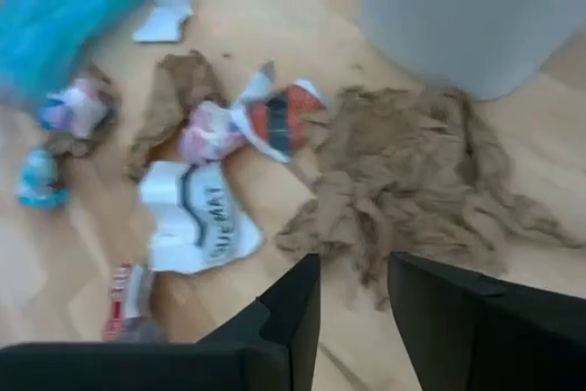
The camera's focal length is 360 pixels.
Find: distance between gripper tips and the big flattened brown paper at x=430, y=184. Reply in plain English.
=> The fingertips are 141 millimetres from the big flattened brown paper at x=430, y=184.
